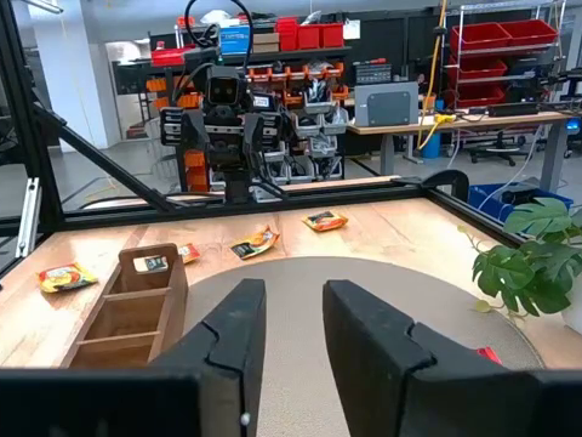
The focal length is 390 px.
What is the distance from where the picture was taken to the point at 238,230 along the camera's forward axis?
0.67 meters

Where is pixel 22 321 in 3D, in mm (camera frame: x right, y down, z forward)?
(-316, 121, 429)

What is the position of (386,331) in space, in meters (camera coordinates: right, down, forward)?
(0.017, 0.021, 0.072)

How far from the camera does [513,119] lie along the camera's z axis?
7.847 ft

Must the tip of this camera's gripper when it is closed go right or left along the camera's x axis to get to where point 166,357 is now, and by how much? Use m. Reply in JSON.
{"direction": "left", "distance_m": 0.021}

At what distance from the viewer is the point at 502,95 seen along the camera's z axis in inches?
145.40

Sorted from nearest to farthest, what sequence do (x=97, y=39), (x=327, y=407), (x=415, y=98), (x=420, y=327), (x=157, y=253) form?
(x=420, y=327), (x=327, y=407), (x=157, y=253), (x=415, y=98), (x=97, y=39)

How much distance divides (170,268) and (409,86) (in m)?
2.06

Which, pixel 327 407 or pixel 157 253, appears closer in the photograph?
pixel 327 407

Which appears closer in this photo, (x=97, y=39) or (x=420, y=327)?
(x=420, y=327)

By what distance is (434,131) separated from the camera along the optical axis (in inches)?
90.95

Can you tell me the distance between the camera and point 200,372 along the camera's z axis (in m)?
0.04

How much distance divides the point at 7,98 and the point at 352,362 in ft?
2.48

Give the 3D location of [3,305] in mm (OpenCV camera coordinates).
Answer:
(-369, 111, 465)

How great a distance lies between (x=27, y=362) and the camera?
0.36 m

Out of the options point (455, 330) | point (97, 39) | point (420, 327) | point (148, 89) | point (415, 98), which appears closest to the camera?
point (420, 327)

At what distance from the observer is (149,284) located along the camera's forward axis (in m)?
0.46

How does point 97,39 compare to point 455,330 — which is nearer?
point 455,330

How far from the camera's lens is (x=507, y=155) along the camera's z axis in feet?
12.43

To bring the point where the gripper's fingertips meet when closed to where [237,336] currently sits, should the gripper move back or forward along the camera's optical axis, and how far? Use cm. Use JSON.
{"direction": "back", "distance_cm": 4.2}

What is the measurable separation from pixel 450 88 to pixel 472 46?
0.40m

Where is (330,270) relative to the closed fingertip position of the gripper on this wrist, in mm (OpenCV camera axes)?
(50, 49, 412)

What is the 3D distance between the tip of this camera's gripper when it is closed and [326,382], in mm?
252

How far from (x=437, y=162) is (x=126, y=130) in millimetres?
3310

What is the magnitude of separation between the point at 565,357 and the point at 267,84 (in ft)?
6.59

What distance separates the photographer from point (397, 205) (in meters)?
0.75

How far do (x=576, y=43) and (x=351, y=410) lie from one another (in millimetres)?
5041
